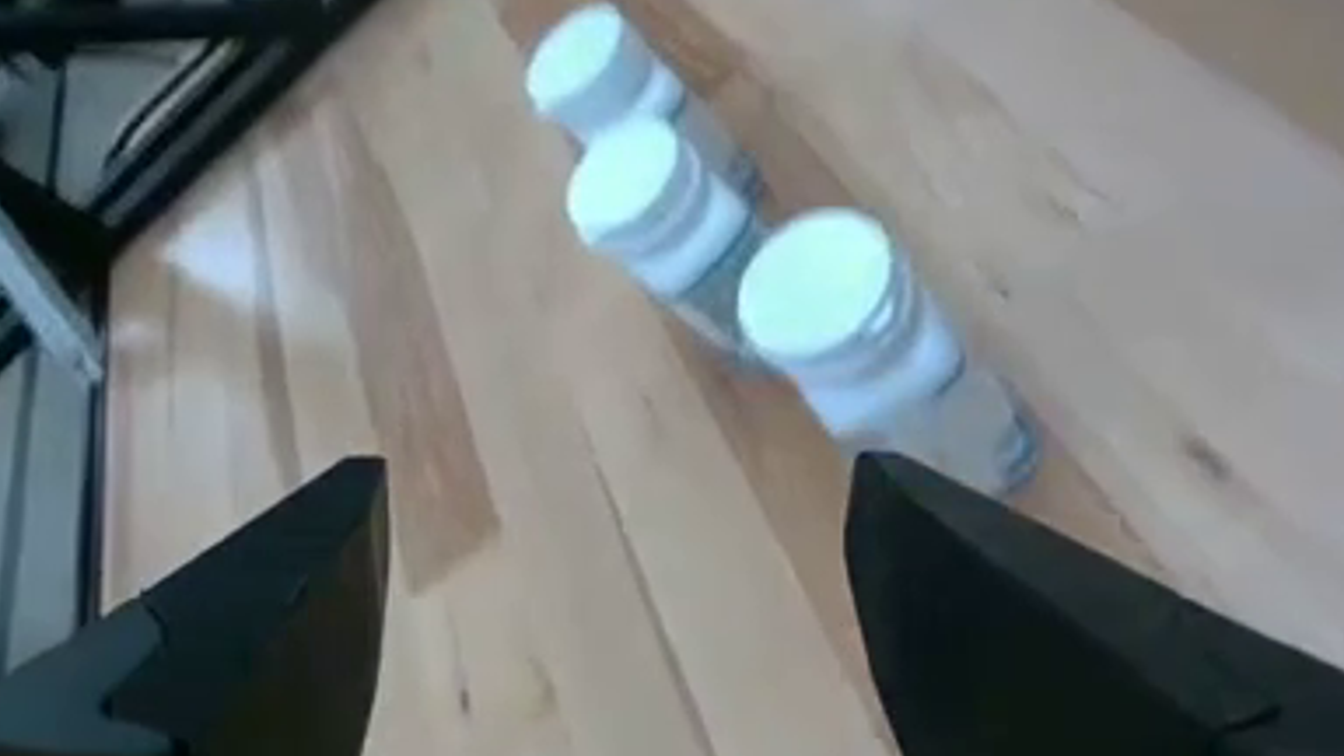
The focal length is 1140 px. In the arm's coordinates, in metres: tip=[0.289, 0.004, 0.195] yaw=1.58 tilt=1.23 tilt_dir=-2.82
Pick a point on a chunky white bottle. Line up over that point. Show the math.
Chunky white bottle: at (841, 323)
Going straight down, the gripper lands: below the image
Offset right in the image ≈ -0.014 m
Offset up in the image ≈ 0.111 m
Image right, in the arm's axes = (cos(yaw), sin(yaw)) = (cos(1.58), sin(1.58)) = (-0.009, 1.000)
Image up, in the arm's axes = (-sin(yaw), cos(yaw)) = (-1.000, -0.009)
Move = offset right × image right + offset up × image up = -0.014 × (-0.009, 1.000) + 0.111 × (-1.000, -0.009) = (-0.111, -0.015) m
Goal = tip + move = (0.289, 0.004) + (-0.111, -0.015) = (0.178, -0.011) m
Length of the move = √((-0.111)² + (-0.015)²) = 0.112 m
Already lined up (within 0.02 m)? 0.112 ≥ 0.02, so no
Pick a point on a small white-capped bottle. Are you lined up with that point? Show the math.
Small white-capped bottle: at (600, 82)
Going straight down, the gripper lands: below the image
Offset right in the image ≈ -0.069 m
Offset up in the image ≈ 0.247 m
Image right, in the arm's axes = (cos(yaw), sin(yaw)) = (cos(1.58), sin(1.58)) = (-0.009, 1.000)
Image up, in the arm's axes = (-sin(yaw), cos(yaw)) = (-1.000, -0.009)
Move = offset right × image right + offset up × image up = -0.069 × (-0.009, 1.000) + 0.247 × (-1.000, -0.009) = (-0.246, -0.071) m
Goal = tip + move = (0.289, 0.004) + (-0.246, -0.071) = (0.043, -0.067) m
Length of the move = √((-0.246)² + (-0.071)²) = 0.256 m
Lined up (within 0.02 m)? 0.256 ≥ 0.02, so no
